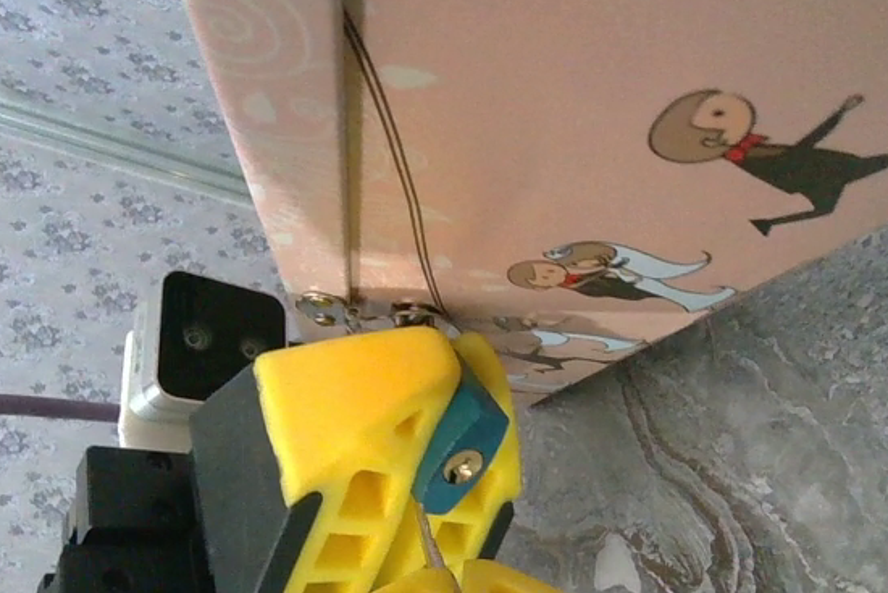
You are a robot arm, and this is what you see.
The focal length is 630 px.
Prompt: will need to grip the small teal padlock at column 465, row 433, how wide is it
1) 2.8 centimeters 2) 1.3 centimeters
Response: 2)

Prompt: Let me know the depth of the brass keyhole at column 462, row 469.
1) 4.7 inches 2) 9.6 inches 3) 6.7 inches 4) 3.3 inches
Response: 1)

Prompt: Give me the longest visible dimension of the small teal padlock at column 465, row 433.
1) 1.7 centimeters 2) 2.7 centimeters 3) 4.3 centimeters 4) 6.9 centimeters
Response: 2)

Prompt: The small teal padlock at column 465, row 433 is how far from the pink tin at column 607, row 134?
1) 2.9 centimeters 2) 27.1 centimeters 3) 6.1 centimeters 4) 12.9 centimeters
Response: 3)

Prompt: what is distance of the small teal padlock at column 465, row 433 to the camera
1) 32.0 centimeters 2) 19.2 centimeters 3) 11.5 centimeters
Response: 3)

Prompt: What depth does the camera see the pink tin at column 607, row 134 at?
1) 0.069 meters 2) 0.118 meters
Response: 1)

